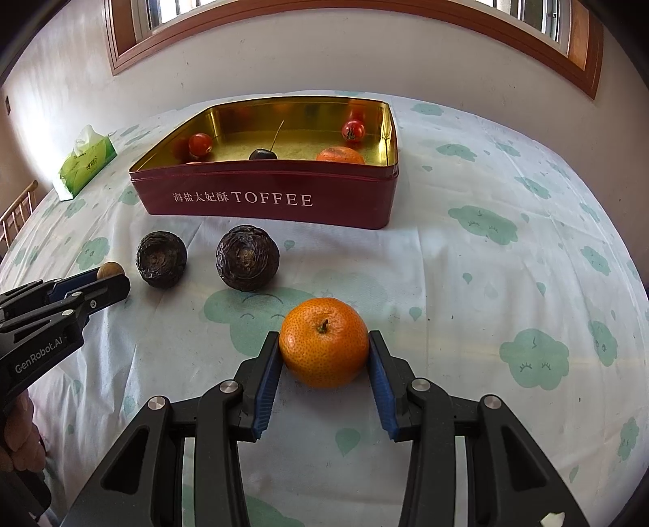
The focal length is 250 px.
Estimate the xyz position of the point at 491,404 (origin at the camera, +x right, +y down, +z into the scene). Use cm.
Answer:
(5.5, 4.3, 6.0)

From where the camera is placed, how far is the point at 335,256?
162mm

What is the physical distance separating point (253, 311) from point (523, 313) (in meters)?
0.18

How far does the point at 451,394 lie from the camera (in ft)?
0.35

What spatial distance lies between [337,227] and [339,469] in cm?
15.2

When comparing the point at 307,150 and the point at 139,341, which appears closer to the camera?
the point at 139,341

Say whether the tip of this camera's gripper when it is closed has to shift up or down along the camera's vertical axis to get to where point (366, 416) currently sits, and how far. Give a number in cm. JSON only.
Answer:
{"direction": "down", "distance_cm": 3.1}

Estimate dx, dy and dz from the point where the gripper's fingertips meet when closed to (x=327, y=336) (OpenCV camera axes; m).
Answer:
(0.000, -0.012, -0.032)

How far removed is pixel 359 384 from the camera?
0.375 ft

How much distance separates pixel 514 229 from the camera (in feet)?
0.59

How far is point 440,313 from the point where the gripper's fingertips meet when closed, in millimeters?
69

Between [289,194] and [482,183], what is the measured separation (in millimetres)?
210

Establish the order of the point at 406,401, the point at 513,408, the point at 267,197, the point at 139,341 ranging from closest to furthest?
the point at 406,401 → the point at 513,408 → the point at 139,341 → the point at 267,197

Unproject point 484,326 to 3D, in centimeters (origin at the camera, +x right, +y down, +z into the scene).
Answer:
(9.9, 3.2, 12.8)

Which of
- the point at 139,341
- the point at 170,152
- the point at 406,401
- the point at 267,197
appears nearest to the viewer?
the point at 406,401

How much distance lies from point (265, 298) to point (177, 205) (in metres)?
0.13

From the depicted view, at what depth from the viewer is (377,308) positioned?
13.9 cm

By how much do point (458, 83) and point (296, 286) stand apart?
0.64 meters

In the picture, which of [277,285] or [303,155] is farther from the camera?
[303,155]

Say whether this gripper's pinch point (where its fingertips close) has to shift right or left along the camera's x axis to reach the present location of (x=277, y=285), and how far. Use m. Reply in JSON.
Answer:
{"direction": "left", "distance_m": 0.029}

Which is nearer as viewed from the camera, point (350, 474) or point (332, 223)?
point (350, 474)

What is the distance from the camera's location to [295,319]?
0.11 meters

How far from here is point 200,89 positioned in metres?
0.52

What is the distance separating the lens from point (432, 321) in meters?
0.13

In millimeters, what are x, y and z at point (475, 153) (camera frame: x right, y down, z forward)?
(206, -166, 265)

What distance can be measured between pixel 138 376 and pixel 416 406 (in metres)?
0.15

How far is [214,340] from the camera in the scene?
12.9 cm
